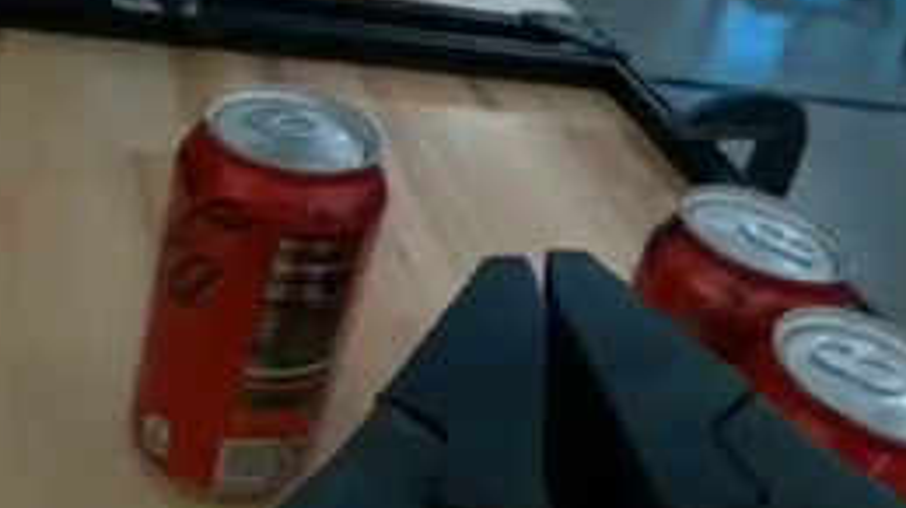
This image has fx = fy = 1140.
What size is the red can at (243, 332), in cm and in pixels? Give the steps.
True span ≈ 12.7 cm
Endpoints: (205, 488), (303, 94)
Apparent span = √((303 - 205)² + (488 - 94)²) = 406 px
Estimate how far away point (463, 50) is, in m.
0.738
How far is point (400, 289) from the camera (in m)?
0.500
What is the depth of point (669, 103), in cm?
71.6
